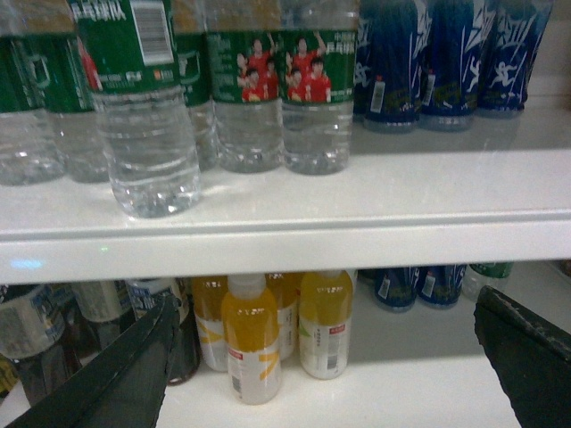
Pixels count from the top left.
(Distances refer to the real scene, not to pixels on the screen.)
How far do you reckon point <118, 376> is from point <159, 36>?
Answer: Roughly 19.6 centimeters in a straight line.
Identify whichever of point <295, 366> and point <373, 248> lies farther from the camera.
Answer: Point <295, 366> is the farther one.
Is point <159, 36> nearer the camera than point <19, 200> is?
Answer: yes
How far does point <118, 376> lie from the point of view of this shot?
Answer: That's 6.9 centimeters.
